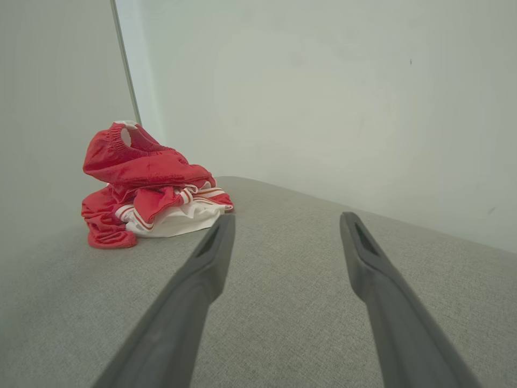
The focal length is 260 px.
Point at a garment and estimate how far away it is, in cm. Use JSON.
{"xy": [141, 194], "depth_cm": 37.6}
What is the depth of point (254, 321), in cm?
24.8
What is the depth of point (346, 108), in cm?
58.6
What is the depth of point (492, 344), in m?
0.218
